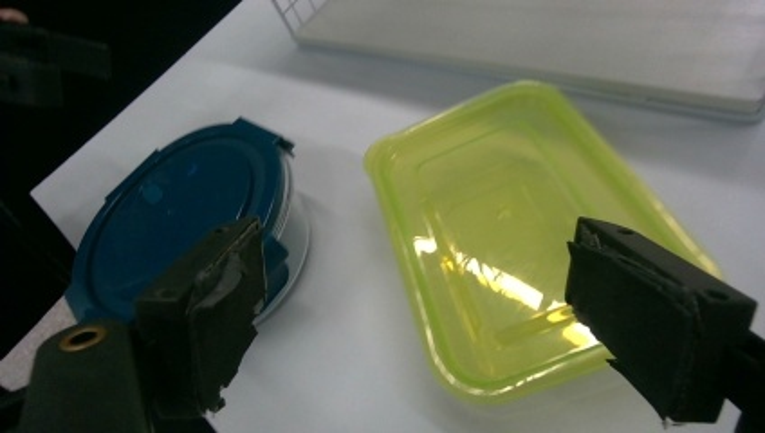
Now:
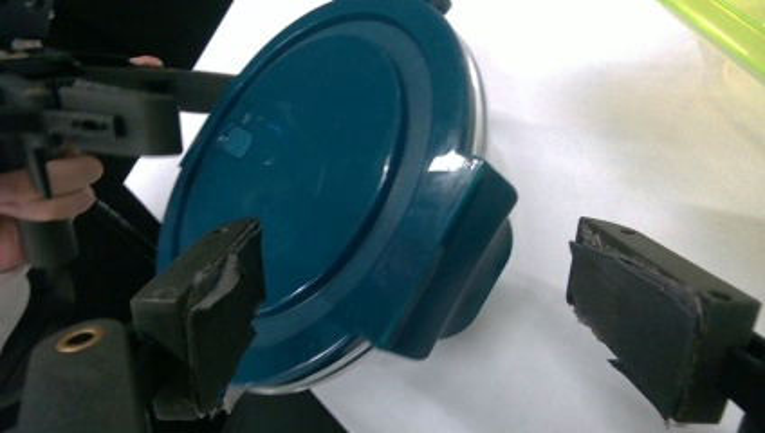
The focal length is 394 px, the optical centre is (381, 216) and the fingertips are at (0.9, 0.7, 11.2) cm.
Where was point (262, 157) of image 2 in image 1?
[166, 207]
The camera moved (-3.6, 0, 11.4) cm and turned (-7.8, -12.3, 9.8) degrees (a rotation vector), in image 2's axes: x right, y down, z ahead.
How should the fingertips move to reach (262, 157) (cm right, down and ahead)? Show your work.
Same point in image 1: (166, 207)
Lens distortion: small
Without the rotation = (166, 207) rotated by (7.8, 12.3, -9.8) degrees = (261, 183)
Disparity in y = 183 - 157 = 26 px
Pixels from centre = 183 - 216 = -33 px
Depth = (focal length · move down - pixels from centre · move ahead) / disparity = (394 · 0 - (-33) · 11.4) / 26 = (0 - (-376.2)) / 26 = 376.2 / 26 = 14.5 cm
Right of the camera = (x - centre x) · depth / focal length = (262 - 381) · 14.5 / 394 = -4.4 cm
Down from the camera = (y - centre y) · depth / focal length = (157 - 216) · 14.5 / 394 = -2.2 cm
Offset = (right, down, depth) - fingertips = (-4.4, -2.2, 14.5) - (0.9, 0.7, 11.2) = (-5.3, -2.9, 3.3) cm
Would the fingertips close on that exact spot? no
